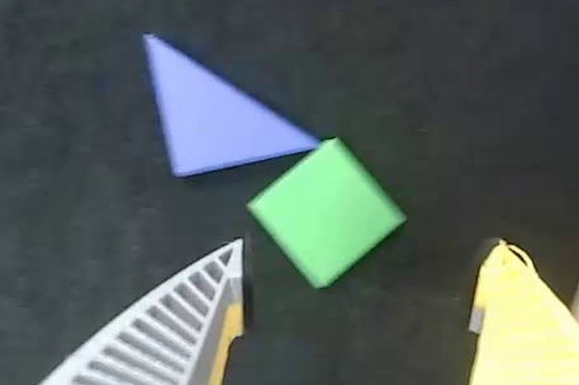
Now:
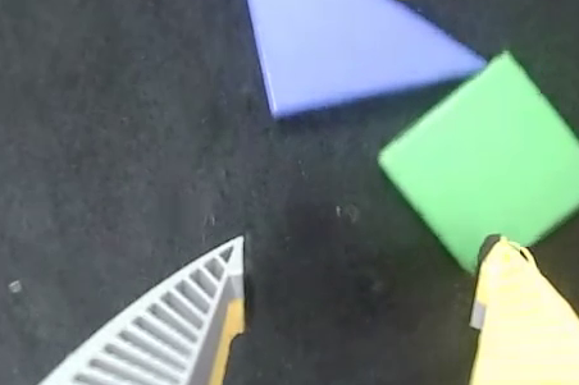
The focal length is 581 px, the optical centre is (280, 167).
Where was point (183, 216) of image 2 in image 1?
[114, 248]
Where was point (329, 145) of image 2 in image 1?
[216, 197]
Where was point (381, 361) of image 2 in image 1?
[253, 348]
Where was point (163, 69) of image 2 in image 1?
[101, 146]
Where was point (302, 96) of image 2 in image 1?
[198, 164]
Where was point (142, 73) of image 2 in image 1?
[87, 149]
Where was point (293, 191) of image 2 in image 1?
[192, 229]
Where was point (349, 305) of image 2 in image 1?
hidden
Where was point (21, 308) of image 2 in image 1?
out of view
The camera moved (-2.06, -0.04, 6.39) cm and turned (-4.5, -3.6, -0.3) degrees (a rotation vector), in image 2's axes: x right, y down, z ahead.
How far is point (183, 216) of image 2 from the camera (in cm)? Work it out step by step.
Same point in image 1: (114, 248)
Lens distortion: small
Corrected for the turn = (114, 248) rotated by (4.5, 3.6, 0.3) degrees = (154, 200)
Disparity in x = 154 − 183 = -29 px
Pixels from centre = 154 − 280 = -126 px
Depth = (focal length × move right − pixels from centre × move ahead) / disparity = (581 × (-2.06) − (-126) × 6.39) / (-29) = (-1196.86 − (-805.14)) / (-29) = -391.72 / (-29) = 13.5 cm
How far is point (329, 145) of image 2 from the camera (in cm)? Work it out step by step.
Same point in image 1: (216, 197)
Lens distortion: small
Corrected for the turn = (216, 197) rotated by (4.5, 3.6, 0.3) degrees = (253, 151)
Disparity in x = 253 − 329 = -76 px
Pixels from centre = 253 − 280 = -27 px
Depth = (focal length × move right − pixels from centre × move ahead) / disparity = (581 × (-2.06) − (-27) × 6.39) / (-76) = (-1196.86 − (-172.53)) / (-76) = -1024.33 / (-76) = 13.5 cm
